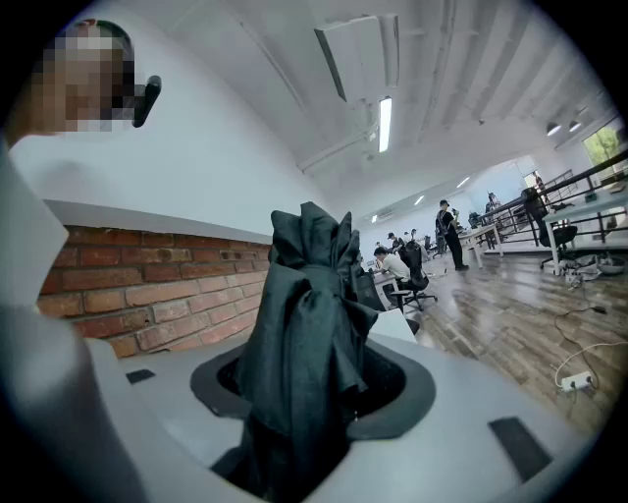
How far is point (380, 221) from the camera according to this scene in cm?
444.6

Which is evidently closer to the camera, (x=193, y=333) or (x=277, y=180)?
(x=193, y=333)

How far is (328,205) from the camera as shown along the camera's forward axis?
10.285 feet

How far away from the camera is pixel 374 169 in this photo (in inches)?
115.60

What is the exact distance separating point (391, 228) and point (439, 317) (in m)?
3.33

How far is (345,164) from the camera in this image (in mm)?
2634

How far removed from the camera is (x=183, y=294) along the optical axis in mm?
372

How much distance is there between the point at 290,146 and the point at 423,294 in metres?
3.30

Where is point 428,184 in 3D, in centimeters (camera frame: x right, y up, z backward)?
(251.0, 156.2, -263.5)

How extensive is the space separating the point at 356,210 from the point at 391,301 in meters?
2.09

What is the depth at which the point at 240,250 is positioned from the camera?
2.229 feet

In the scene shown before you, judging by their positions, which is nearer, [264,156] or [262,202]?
[262,202]

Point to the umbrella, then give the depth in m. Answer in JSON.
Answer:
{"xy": [305, 315], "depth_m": 0.071}

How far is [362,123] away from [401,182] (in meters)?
1.65

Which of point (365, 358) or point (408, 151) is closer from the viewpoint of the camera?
point (365, 358)

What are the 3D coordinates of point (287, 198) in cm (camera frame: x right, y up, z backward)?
(-21.5, 43.6, -110.9)

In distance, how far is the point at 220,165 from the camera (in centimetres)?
52.4

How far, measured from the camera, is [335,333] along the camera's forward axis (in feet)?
0.23
